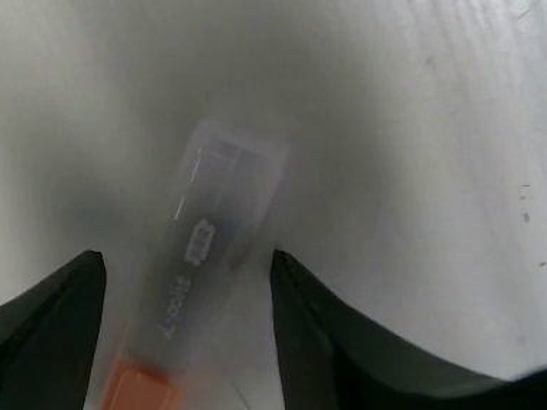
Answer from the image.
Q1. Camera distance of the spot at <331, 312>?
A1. ~10.3 cm

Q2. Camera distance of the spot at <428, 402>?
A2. ~4.5 cm

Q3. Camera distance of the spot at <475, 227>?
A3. ~14.1 cm

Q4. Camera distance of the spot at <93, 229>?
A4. ~15.1 cm

